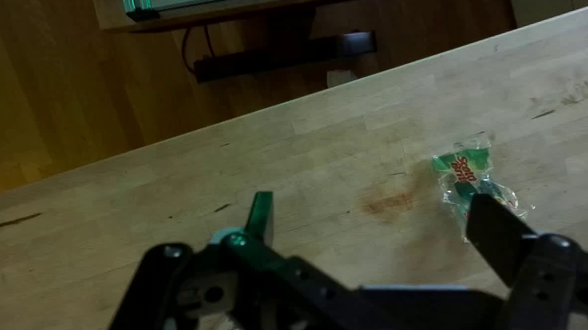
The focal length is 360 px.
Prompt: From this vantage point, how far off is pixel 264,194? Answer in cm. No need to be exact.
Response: 15 cm

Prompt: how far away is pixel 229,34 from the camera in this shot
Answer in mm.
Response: 1356 mm

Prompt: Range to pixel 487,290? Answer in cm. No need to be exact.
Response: 51 cm

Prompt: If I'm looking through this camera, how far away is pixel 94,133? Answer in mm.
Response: 1377 mm

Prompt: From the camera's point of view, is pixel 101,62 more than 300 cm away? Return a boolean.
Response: false

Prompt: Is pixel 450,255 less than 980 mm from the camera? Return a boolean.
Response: true

